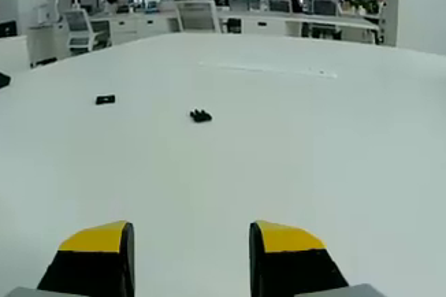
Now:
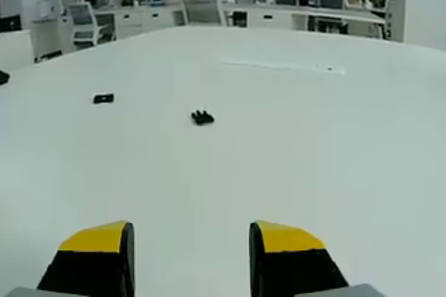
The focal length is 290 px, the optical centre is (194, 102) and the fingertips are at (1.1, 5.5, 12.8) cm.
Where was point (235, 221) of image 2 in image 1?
[234, 221]
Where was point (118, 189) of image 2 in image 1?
[116, 191]
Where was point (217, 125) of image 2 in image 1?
[214, 125]
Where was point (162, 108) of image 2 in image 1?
[160, 111]
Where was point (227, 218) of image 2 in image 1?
[226, 219]
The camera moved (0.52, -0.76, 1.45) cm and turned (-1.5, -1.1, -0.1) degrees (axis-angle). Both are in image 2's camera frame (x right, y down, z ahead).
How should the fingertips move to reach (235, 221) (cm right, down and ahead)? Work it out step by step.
Match in image 1: (234, 221)
Lens distortion: small
With the camera's turn undone = (234, 221) rotated by (1.5, 1.1, 0.1) degrees = (239, 213)
Parallax in y = 213 − 221 = -8 px, too small to triangulate
Depth ≈ 18.5 cm
Right of the camera ≈ 2.8 cm
Down from the camera ≈ 8.1 cm
Offset = (right, down, depth) − fingertips = (2.8, 8.1, 18.5) − (1.1, 5.5, 12.8) = (1.7, 2.6, 5.7) cm
Between the fingers? no
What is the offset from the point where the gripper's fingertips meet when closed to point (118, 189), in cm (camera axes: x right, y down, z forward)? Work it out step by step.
Match in image 1: (116, 191)
Lens distortion: small
With the camera's turn undone = (116, 191) rotated by (1.5, 1.1, 0.1) degrees = (122, 182)
Parallax in y = 182 − 189 = -7 px, too small to triangulate
Depth ≈ 22.2 cm
Right of the camera ≈ -6.2 cm
Down from the camera ≈ 7.1 cm
Offset = (right, down, depth) − fingertips = (-6.2, 7.1, 22.2) − (1.1, 5.5, 12.8) = (-7.3, 1.6, 9.4) cm
Between the fingers? no
